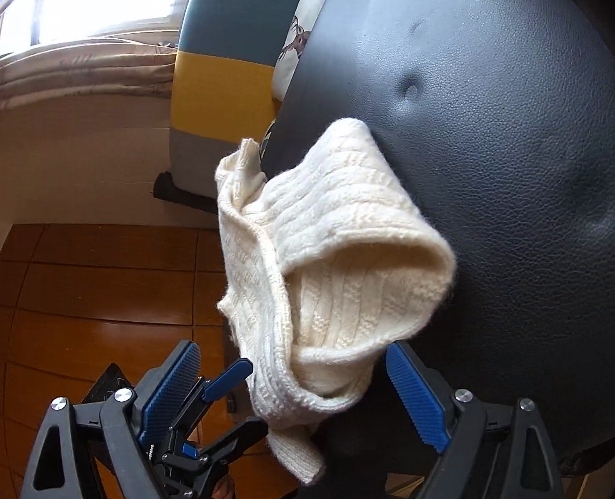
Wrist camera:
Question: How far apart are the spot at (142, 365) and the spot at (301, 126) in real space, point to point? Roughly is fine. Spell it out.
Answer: One hundred forty-one centimetres.

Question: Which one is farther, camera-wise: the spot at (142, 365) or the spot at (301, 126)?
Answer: The spot at (142, 365).

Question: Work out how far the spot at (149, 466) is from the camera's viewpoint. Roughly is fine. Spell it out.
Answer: Four centimetres.

